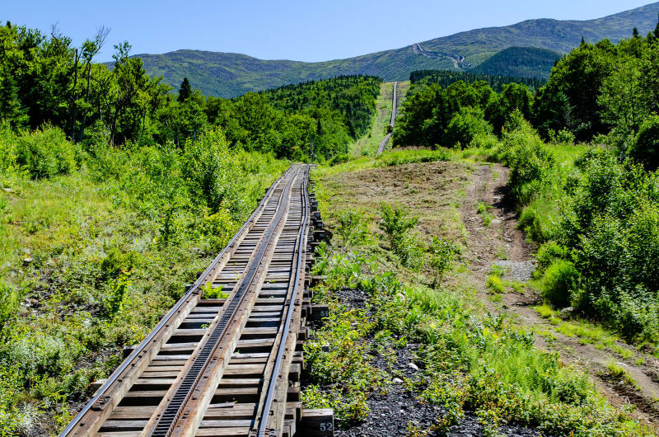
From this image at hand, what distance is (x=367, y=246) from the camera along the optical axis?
17141 mm

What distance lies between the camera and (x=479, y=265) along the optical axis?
726 inches

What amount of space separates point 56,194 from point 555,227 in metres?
20.3

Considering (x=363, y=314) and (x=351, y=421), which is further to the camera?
(x=363, y=314)

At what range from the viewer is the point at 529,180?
25156 mm

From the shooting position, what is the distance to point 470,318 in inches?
444

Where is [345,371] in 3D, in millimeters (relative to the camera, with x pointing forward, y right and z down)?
(7414, 285, 2710)

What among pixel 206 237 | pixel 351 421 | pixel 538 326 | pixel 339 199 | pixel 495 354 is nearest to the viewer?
pixel 351 421

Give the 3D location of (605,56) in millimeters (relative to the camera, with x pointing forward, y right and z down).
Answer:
(60375, 39794, -23377)

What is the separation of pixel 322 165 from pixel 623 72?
110ft

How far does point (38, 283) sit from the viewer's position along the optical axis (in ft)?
35.4

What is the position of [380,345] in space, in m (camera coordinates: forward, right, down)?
(8.55, 1.04, 2.60)

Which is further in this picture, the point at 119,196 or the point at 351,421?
the point at 119,196

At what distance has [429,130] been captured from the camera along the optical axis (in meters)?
60.4

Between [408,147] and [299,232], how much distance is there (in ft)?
119

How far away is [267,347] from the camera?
24.5 feet

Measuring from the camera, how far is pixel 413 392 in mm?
7195

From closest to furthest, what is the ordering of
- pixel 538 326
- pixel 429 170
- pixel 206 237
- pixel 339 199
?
pixel 538 326
pixel 206 237
pixel 339 199
pixel 429 170

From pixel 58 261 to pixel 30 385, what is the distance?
5.41 meters

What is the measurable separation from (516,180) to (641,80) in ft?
74.3

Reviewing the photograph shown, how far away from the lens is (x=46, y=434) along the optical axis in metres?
6.46

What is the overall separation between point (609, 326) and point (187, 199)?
16.0m

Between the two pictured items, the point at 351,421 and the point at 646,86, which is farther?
the point at 646,86
